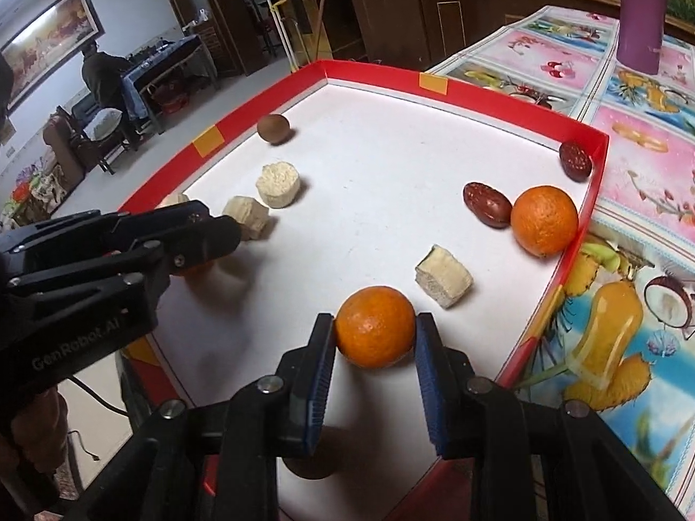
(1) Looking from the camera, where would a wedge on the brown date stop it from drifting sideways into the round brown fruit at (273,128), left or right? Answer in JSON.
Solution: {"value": "left"}
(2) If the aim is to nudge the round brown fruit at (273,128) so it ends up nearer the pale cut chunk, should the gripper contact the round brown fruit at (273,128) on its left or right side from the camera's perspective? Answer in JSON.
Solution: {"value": "left"}
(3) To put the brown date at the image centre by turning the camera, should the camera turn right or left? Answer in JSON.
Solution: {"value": "right"}
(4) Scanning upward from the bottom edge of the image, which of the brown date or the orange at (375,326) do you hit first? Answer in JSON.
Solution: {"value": "the orange"}
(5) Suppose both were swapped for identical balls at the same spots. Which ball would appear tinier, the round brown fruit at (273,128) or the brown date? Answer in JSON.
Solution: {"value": "the round brown fruit"}
